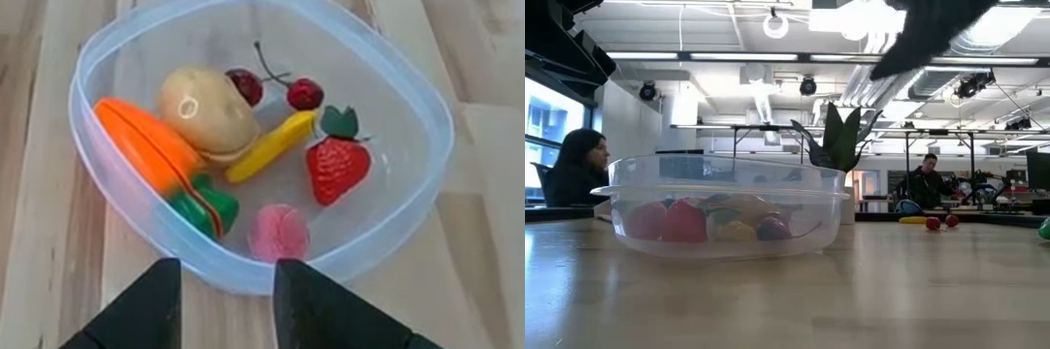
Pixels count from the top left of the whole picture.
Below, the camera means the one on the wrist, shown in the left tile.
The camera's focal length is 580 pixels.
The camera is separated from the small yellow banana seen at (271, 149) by 31.3 centimetres.
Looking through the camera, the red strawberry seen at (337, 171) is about 30.2 centimetres away.
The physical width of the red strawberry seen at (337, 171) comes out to 3.0 centimetres.
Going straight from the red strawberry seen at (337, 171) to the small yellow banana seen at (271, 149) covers 3.7 centimetres.
